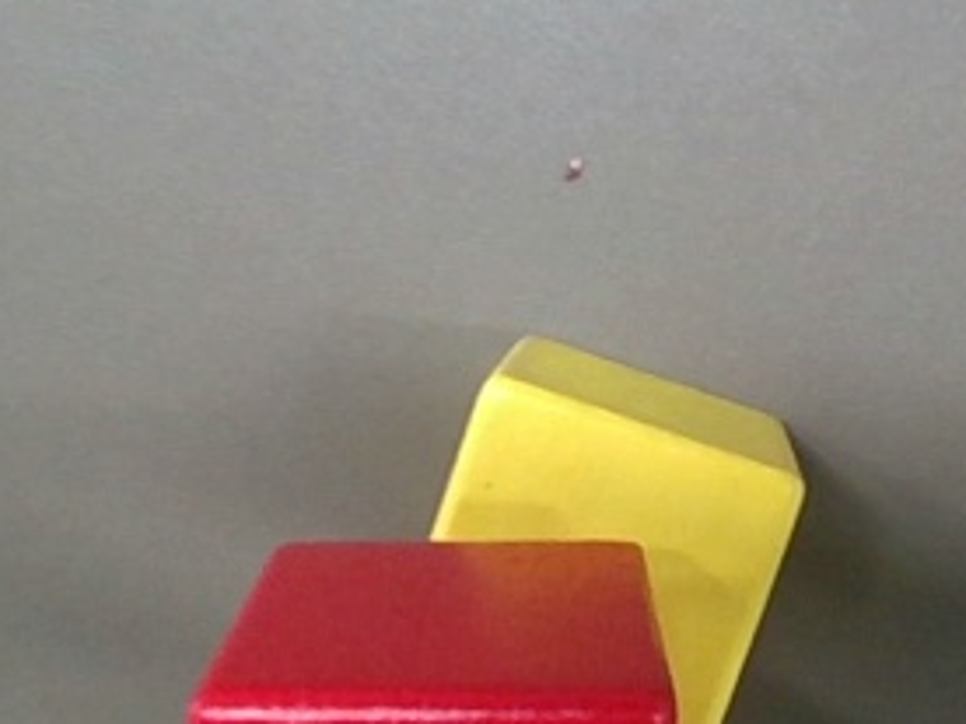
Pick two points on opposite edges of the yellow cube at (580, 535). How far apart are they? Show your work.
Physical span ≈ 5.1 cm
Opposite edges: (448, 489), (765, 601)
Span in the image = √((765 − 448)² + (601 − 489)²) = 336 px
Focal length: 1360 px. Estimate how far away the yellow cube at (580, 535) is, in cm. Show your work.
Depth = focal length × physical span ÷ span in the image = 1360 × 5.1 ÷ 336 = 20.6 cm
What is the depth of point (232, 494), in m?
0.256
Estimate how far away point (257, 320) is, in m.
0.251
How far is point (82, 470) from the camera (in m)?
0.258
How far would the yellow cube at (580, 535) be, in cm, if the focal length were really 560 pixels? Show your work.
Depth = focal length × physical span ÷ span in the image = 560 × 5.1 ÷ 336 = 8.5 cm
